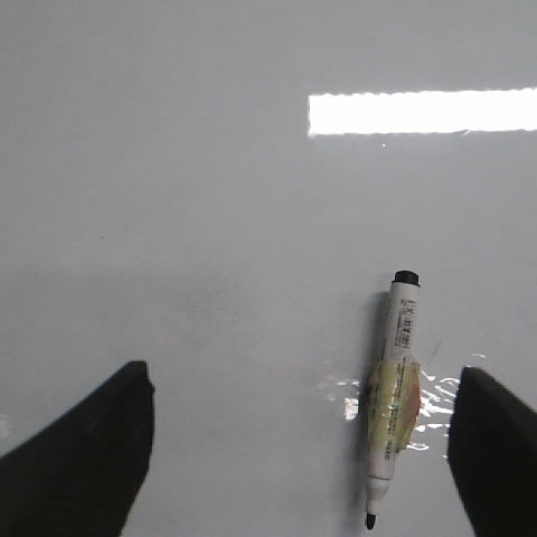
Input: Let me know the depth of the marker. [inches]
Output: 11.1 in
Input: distance left right from fingers to the marker (inches)?
Output: 1.9 in to the right
